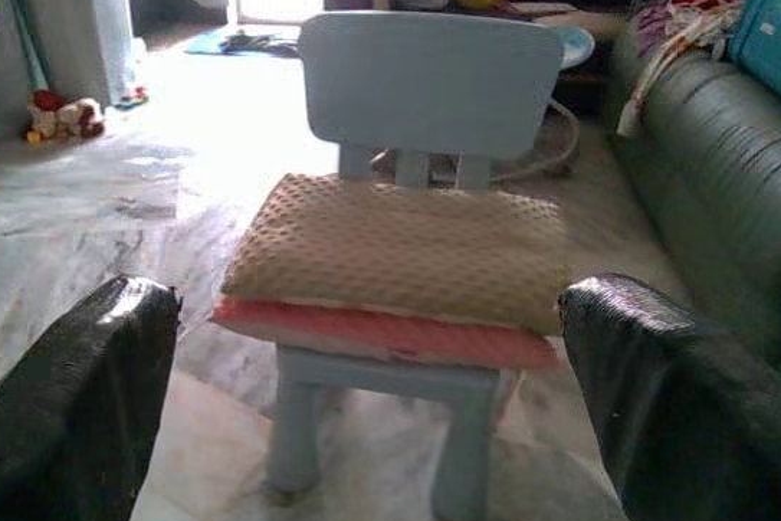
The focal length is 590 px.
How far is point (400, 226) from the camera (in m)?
0.799
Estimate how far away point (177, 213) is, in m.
1.619
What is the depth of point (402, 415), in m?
1.065
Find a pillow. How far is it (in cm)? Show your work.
Pixel: (399, 248)
Opposite edges: (246, 231), (576, 269)
Size in pixels = sqrt((576 - 246)^2 + (269 - 231)^2) = 332 px
Real size: about 43.1 cm
Depth = focal length * real size / size in pixels = 590 * 43.1 / 332 = 76.6 cm
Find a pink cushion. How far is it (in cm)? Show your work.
Pixel: (390, 333)
Opposite edges: (212, 315), (554, 355)
Size in pixels = sqrt((554 - 212)^2 + (355 - 315)^2) = 344 px
Real size: about 42.7 cm
Depth = focal length * real size / size in pixels = 590 * 42.7 / 344 = 73.2 cm
